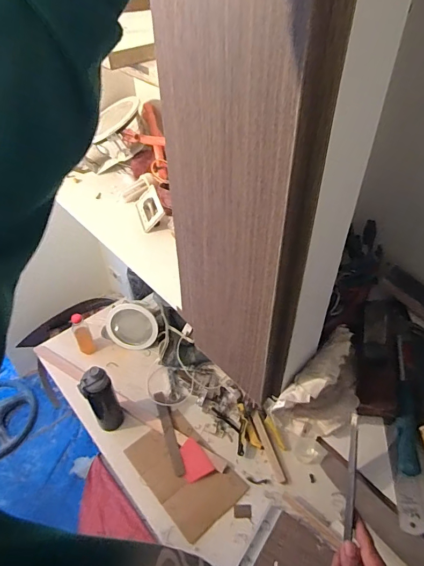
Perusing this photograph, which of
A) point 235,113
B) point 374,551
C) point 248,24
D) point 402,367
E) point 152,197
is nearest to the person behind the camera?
point 248,24

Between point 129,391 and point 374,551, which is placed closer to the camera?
point 374,551

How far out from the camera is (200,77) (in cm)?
35.2

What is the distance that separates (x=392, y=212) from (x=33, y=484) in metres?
2.11

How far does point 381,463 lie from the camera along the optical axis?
517 millimetres

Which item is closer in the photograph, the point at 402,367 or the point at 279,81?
the point at 279,81

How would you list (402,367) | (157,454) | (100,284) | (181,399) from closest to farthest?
(402,367)
(157,454)
(181,399)
(100,284)

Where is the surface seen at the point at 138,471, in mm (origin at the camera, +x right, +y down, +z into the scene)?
(-210, 536, 1101)

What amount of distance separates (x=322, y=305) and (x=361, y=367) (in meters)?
0.16

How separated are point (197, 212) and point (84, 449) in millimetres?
1970

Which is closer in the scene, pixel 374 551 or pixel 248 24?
pixel 248 24

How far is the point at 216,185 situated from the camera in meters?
0.41

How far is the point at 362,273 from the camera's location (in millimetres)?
707

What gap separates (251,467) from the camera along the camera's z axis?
1.11 meters

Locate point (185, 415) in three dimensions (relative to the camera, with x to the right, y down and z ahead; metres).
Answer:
(-0.082, 0.417, 1.219)

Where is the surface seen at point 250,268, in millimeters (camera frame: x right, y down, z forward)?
(44, -16, 439)

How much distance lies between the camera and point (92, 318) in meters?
1.50

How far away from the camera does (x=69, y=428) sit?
2.13 m

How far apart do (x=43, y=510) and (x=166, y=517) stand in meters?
1.22

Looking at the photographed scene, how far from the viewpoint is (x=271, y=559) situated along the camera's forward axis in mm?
920

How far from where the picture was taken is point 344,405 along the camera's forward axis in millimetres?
566

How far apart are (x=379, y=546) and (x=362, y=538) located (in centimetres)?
69.8

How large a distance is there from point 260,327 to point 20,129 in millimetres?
346
